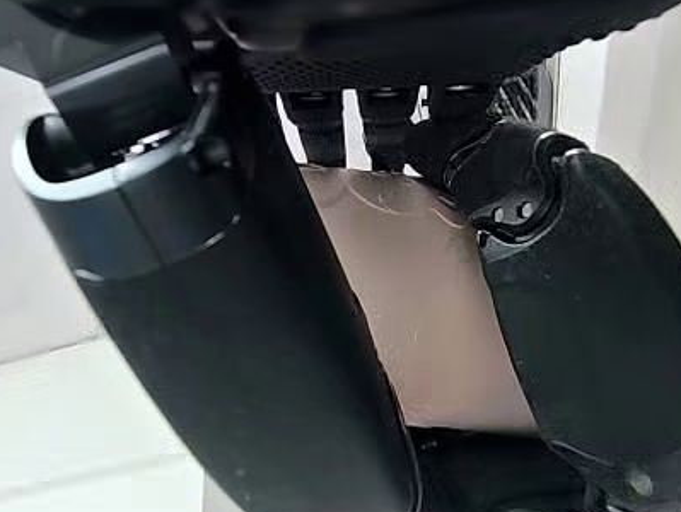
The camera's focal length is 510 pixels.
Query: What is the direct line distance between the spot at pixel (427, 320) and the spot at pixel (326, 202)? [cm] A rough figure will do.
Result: 4 cm
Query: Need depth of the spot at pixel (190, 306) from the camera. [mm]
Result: 62 mm
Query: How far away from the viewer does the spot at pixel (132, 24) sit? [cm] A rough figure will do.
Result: 5 cm
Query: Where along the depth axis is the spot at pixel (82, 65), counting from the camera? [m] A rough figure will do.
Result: 0.05 m
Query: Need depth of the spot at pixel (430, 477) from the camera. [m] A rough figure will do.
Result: 0.13 m
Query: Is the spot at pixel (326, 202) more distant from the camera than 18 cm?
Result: nope
